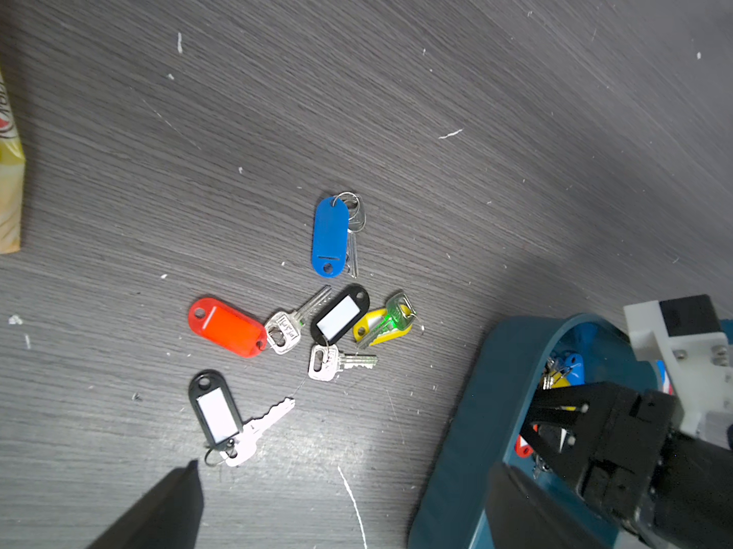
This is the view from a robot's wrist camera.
Seen from the camera, the offset of the blue tag at (329, 235) from the red tag at (229, 326) is 6.1 centimeters right, 5.4 centimeters up and 1.5 centimeters forward.
In this photo, the way the black-tagged key at (213, 405) must go, left or right, to reach the blue tag at (329, 235) is right.
Sliding the black-tagged key at (213, 405) over to the blue tag at (329, 235) would move it in the image in this vertical direction: up.
